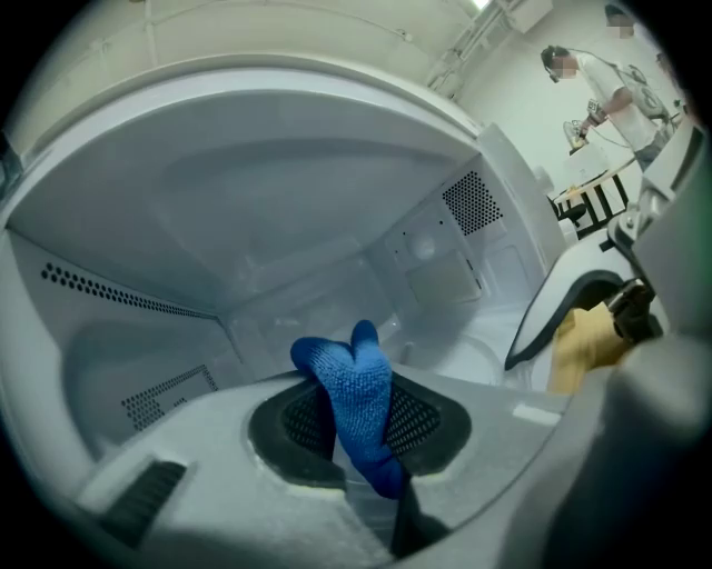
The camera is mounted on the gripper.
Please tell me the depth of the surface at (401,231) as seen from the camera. approx. 9.6 in
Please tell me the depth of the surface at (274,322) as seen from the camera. approx. 10.2 in
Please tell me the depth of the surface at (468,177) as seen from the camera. approx. 5.4 in
